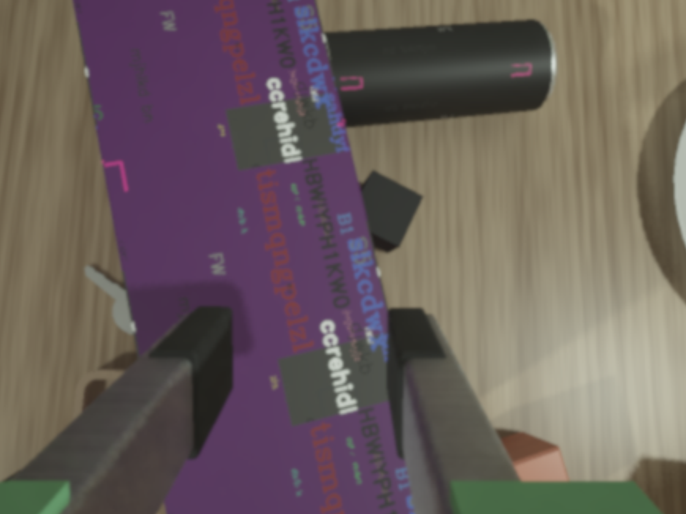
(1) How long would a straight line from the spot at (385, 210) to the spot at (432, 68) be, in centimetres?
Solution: 8.0cm
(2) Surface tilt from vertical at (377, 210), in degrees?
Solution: 90 degrees
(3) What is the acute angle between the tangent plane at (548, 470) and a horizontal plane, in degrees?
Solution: 0 degrees
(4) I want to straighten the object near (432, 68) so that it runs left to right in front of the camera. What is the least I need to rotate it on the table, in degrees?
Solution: 8 degrees
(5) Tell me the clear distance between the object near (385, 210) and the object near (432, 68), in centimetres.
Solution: 2.7cm
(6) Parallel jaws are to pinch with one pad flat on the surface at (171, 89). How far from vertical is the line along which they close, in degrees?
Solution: 0 degrees
